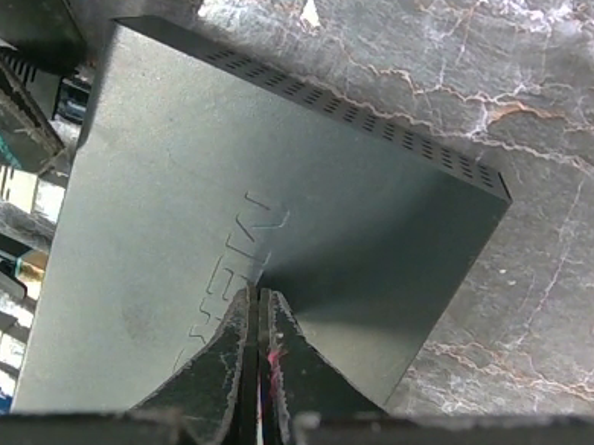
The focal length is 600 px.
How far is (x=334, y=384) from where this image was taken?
0.09 meters

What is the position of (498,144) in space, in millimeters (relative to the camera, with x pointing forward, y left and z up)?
(153, -51, 20)

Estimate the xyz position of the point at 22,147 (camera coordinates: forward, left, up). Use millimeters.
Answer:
(137, 65, 18)

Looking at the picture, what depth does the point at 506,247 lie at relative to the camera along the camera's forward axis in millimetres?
162

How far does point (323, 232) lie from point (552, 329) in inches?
2.92

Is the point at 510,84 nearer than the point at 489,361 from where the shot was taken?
Yes

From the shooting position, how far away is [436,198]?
0.442 ft

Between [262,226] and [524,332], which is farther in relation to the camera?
[524,332]

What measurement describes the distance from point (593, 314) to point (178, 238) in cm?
11.3

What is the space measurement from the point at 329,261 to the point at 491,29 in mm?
67

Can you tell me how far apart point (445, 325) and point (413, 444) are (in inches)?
5.73

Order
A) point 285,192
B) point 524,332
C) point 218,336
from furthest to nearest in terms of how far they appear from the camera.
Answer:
point 524,332 → point 285,192 → point 218,336

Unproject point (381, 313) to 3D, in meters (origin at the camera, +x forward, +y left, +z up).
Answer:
(0.147, -0.020, -0.022)

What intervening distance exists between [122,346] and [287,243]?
0.06 metres

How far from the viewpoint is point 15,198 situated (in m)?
0.17

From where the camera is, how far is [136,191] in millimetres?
148

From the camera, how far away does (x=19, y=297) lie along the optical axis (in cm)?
17.5

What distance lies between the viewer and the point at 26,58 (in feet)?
0.51

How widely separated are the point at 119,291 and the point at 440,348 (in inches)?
3.67

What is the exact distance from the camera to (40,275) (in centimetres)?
17.3

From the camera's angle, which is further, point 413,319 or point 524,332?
point 524,332

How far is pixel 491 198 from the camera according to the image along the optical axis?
5.23 inches

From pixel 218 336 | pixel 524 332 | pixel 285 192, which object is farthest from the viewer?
pixel 524 332
